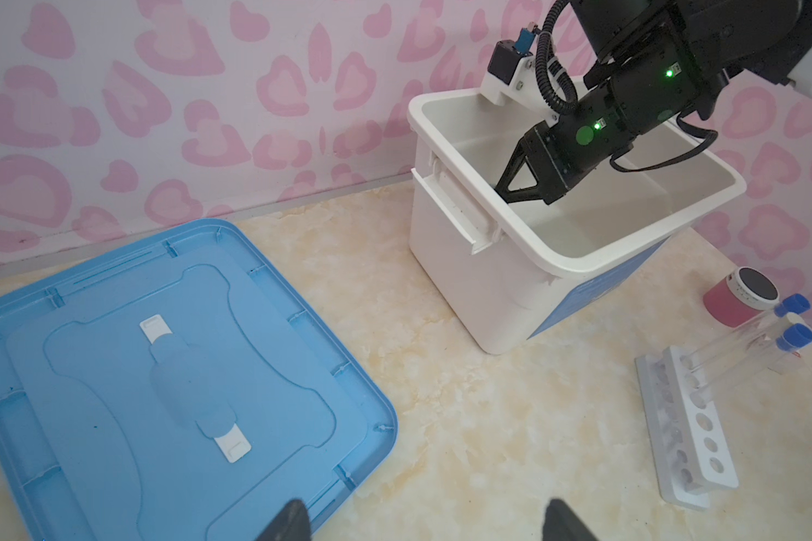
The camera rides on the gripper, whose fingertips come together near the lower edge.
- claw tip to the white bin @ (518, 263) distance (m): 0.240
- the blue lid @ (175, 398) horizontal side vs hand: left
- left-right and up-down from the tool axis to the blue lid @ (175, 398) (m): 0.214 left and 0.122 down
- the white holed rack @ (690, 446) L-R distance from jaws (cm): 26.3 right
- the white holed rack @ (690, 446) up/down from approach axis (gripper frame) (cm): 18.2 down
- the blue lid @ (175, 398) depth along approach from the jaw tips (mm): 198
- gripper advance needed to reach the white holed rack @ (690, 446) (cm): 19.8
